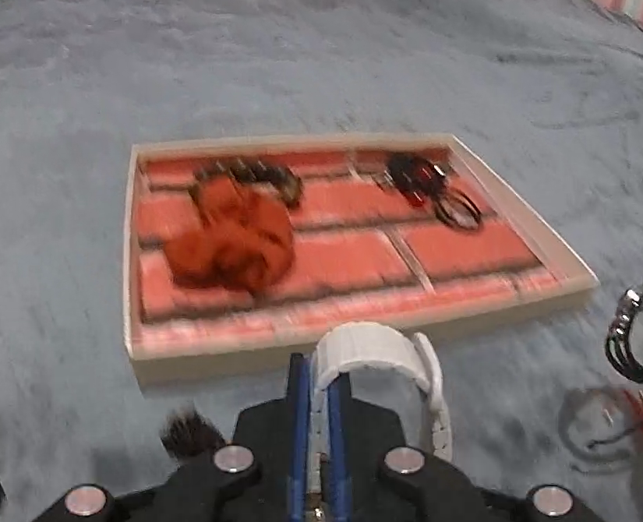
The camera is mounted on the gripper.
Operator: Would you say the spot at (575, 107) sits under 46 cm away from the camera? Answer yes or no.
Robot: no
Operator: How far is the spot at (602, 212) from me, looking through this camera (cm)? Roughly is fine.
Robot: About 47 cm from the camera.
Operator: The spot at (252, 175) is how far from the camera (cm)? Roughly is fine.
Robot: About 44 cm.
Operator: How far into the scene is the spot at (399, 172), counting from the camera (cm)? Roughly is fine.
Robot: The spot at (399, 172) sits about 46 cm away.
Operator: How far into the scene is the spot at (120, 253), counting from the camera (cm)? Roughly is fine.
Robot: The spot at (120, 253) sits about 34 cm away.
